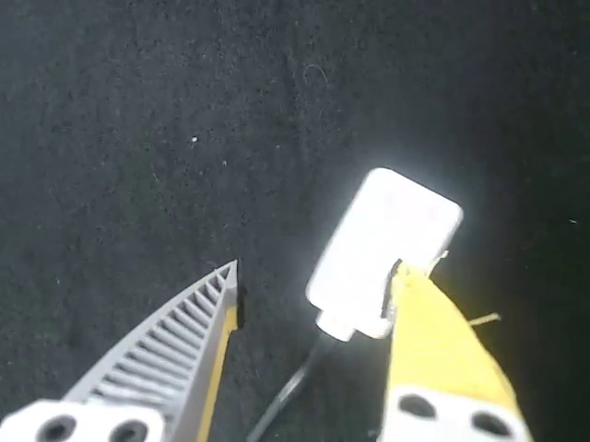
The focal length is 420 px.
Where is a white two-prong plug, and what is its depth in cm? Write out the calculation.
Pixel: (383, 243)
Edges: (335, 338), (422, 186)
Apparent span = sqrt((422 - 335)**2 + (338 - 186)**2) = 175 px
Real span ~ 5.1 cm
Distance = focal length * real span / apparent span = 420 * 5.1 / 175 = 12.2 cm
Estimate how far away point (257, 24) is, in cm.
14.2
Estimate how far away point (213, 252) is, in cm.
14.4
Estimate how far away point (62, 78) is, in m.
0.16
